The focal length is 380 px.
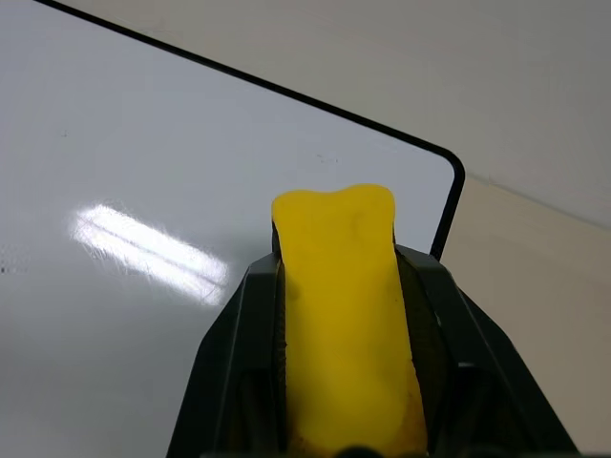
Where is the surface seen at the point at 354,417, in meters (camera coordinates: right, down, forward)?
(0.011, 0.037, 0.073)

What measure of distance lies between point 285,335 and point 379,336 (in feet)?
0.07

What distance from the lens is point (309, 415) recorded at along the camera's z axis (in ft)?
0.24

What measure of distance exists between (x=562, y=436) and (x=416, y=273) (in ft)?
0.12

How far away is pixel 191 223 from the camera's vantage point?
0.13 meters

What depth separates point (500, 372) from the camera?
0.06m

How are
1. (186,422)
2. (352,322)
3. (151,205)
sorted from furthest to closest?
(151,205)
(352,322)
(186,422)

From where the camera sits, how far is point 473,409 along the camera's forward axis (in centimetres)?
6.3

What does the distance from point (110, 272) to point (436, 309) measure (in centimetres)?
10.1

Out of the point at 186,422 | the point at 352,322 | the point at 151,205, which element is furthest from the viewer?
the point at 151,205

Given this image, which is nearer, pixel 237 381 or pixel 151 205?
pixel 237 381

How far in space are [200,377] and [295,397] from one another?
0.02m

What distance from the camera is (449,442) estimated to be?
6.6cm

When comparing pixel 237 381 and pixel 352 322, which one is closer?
pixel 237 381

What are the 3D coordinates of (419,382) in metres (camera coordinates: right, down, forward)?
(0.024, 0.031, 0.076)

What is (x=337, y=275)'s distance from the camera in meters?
0.09

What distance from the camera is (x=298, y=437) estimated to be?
72mm

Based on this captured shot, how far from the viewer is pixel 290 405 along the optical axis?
75mm

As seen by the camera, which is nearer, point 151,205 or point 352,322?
point 352,322

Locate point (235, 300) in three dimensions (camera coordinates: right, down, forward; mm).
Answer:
(-14, 15, 79)

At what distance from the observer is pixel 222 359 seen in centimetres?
6.3

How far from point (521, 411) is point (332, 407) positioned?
33 mm
